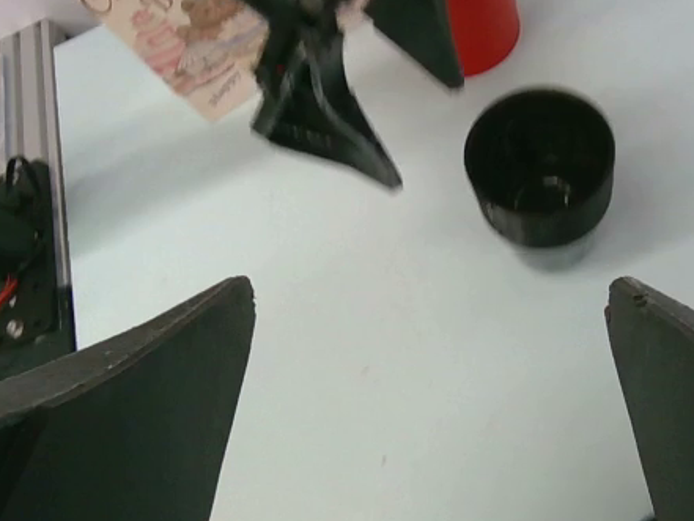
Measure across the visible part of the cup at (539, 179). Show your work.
True size: about 10.3 cm
Edge pixels: (539, 87), (539, 247)
Size in pixels = 247 - 87 = 160 px
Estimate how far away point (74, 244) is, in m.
0.606
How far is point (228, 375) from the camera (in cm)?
13.1
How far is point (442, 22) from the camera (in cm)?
35.4
